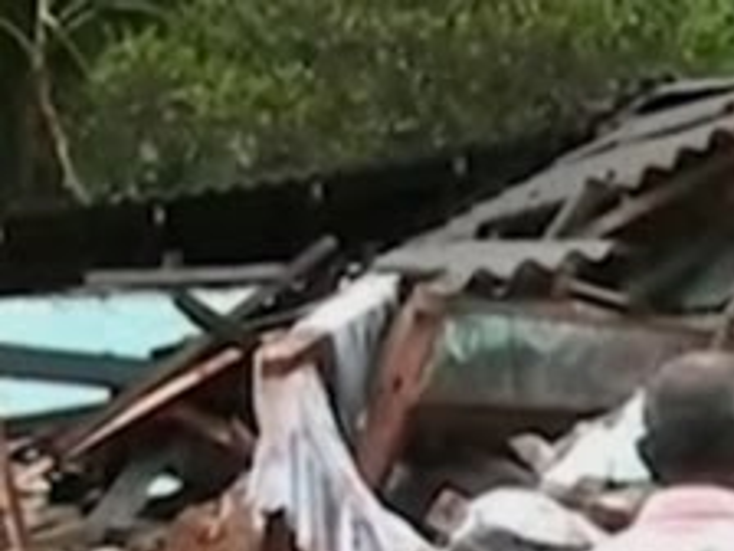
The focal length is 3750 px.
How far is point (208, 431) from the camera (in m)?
11.852
